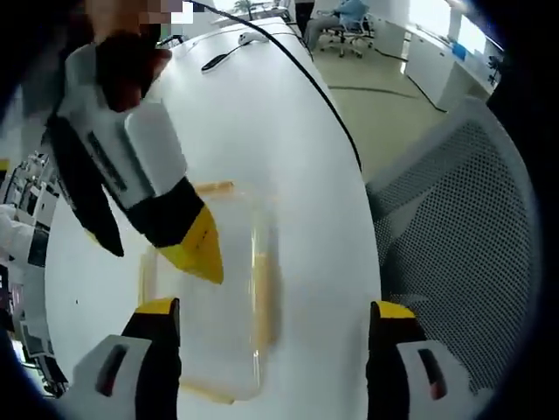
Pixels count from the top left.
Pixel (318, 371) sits 14.3 cm from the camera.
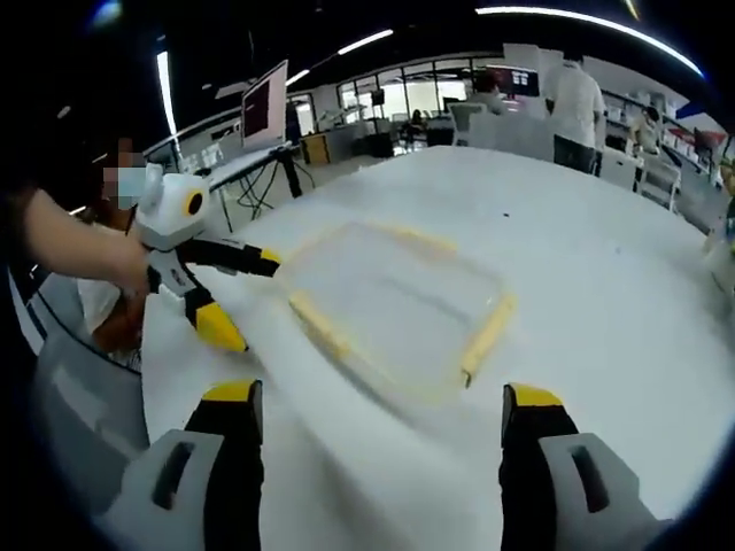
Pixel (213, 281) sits 35.6 cm from the camera.
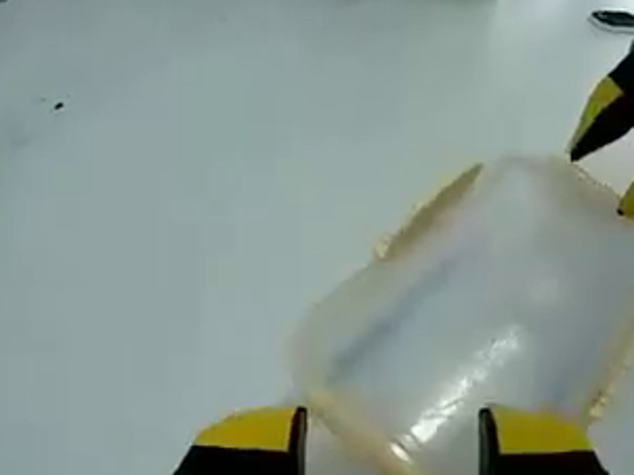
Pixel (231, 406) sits 21.8 cm from the camera.
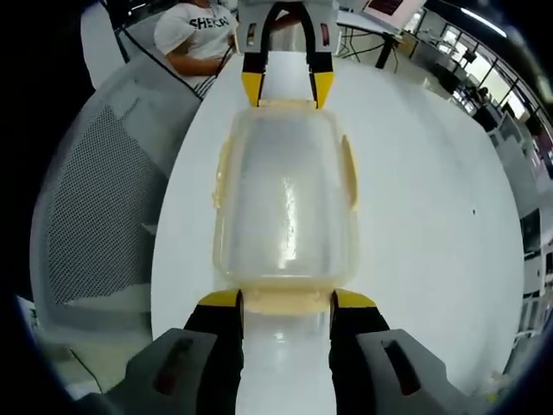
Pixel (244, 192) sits 20.0 cm from the camera.
